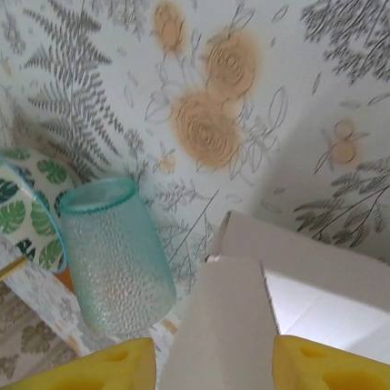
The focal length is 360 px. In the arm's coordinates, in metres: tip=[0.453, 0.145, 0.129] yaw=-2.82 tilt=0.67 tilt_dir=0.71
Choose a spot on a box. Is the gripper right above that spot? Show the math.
Box: at (353, 291)
Going straight down, the gripper lands at: (355, 169)
Error right in the image ≈ 0.021 m
Error up in the image ≈ -0.030 m
Image right, in the arm's axes = (cos(yaw), sin(yaw)) = (cos(-2.82), sin(-2.82)) = (-0.949, -0.316)
Image up, in the arm's axes = (-sin(yaw), cos(yaw)) = (0.316, -0.949)
Move = error right · image right + error up · image up = 0.021 · (-0.949, -0.316) + (-0.030) · (0.316, -0.949) = (-0.029, 0.022) m
New position = tip + move = (0.453, 0.145) + (-0.029, 0.022) = (0.424, 0.167) m
Length of the move = √((-0.029)² + 0.022²) = 0.036 m
Lined up (within 0.02 m)? 0.036 ≥ 0.02, so no
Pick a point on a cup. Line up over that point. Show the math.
Cup: at (116, 264)
Going straight down, the gripper lands at: (355, 169)
Error right in the image ≈ -0.122 m
Error up in the image ≈ -0.087 m
Image right, in the arm's axes = (cos(yaw), sin(yaw)) = (cos(-2.82), sin(-2.82)) = (-0.949, -0.316)
Image up, in the arm's axes = (-sin(yaw), cos(yaw)) = (0.316, -0.949)
Move = error right · image right + error up · image up = -0.122 · (-0.949, -0.316) + (-0.087) · (0.316, -0.949) = (0.088, 0.121) m
New position = tip + move = (0.453, 0.145) + (0.088, 0.121) = (0.541, 0.266) m
Length of the move = √(0.088² + 0.121²) = 0.150 m
Lined up to begin with (within 0.02 m)? 0.150 ≥ 0.02, so no
